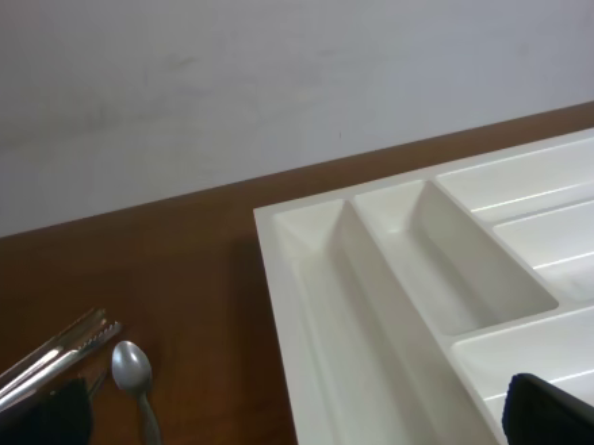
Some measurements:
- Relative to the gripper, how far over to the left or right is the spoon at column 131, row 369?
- It's 12.3 cm left.
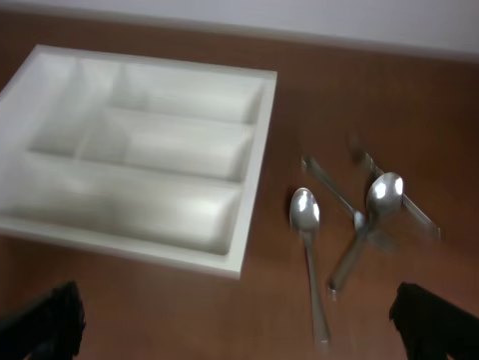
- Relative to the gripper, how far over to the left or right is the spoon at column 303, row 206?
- It's 8.6 cm right.
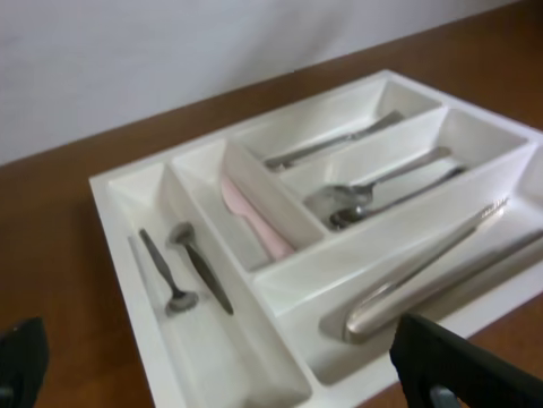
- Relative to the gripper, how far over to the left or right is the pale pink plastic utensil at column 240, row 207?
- It's 2.0 cm right.
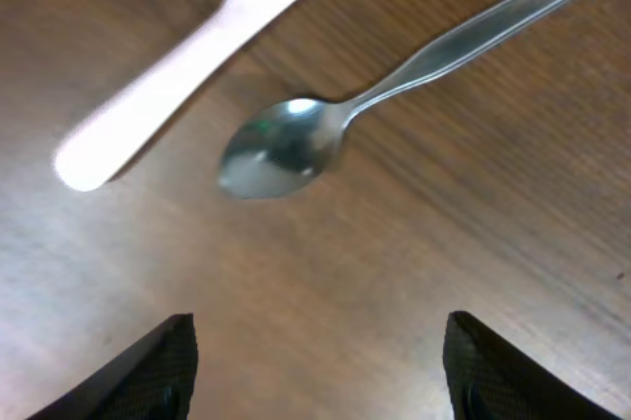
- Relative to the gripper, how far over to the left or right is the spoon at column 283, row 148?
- It's 1.2 cm left.
